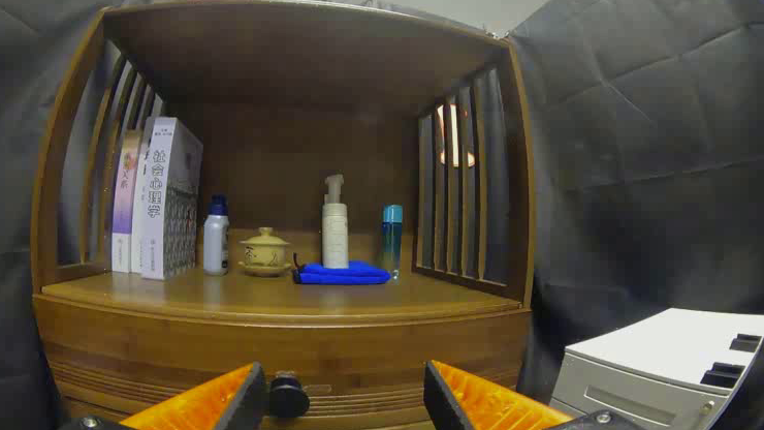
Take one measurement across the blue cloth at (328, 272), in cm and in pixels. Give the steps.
Actual size ~ 13.4 cm
Endpoints: (294, 272), (388, 272)
Size in pixels = 388 - 294 = 94 px
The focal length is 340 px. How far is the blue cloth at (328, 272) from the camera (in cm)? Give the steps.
Depth = focal length * actual size / size in pixels = 340 * 13.4 / 94 = 48.5 cm
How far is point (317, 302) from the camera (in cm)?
35.1
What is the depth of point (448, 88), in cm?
50.6
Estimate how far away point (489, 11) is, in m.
1.298
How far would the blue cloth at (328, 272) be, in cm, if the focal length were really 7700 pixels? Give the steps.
Depth = focal length * actual size / size in pixels = 7700 * 13.4 / 94 = 1097.7 cm
